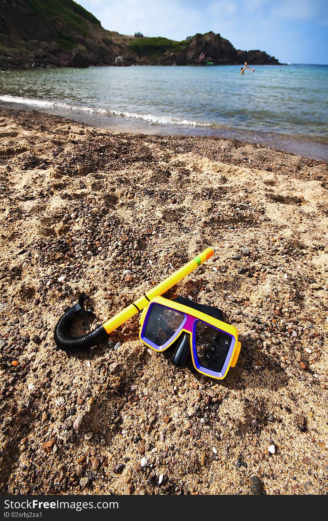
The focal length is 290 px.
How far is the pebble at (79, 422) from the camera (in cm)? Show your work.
Edge pixels: (82, 414), (74, 430)
True span ~ 2.6 cm
Apparent span = sqrt((82 - 74)**2 + (430 - 414)**2) = 18 px
Distance = focal length * true span / apparent span = 290 * 2.6 / 18 = 41.9 cm
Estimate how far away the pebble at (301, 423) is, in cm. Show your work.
Edge pixels: (297, 413), (305, 432)
True span ~ 2.9 cm
Apparent span = sqrt((305 - 297)**2 + (432 - 413)**2) = 21 px
Distance = focal length * true span / apparent span = 290 * 2.9 / 21 = 40.0 cm
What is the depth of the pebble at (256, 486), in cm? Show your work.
Edge pixels: (256, 476), (256, 494)
True span ~ 2.4 cm
Apparent span = 494 - 476 = 18 px
Distance = focal length * true span / apparent span = 290 * 2.4 / 18 = 38.7 cm
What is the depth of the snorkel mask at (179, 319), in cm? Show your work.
Edge pixels: (143, 312), (237, 360)
True span ~ 17.1 cm
Apparent span = sqrt((237 - 143)**2 + (360 - 312)**2) = 106 px
Distance = focal length * true span / apparent span = 290 * 17.1 / 106 = 46.8 cm
